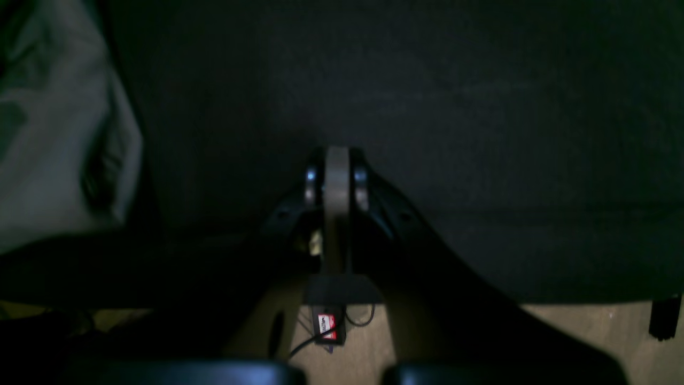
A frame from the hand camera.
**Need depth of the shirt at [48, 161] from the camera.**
Approximately 18.0cm

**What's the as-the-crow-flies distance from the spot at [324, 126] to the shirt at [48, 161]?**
Approximately 17.3cm

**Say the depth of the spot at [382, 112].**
Approximately 17.0cm

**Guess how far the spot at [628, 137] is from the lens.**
Approximately 15.2cm

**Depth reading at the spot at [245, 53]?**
Approximately 17.7cm

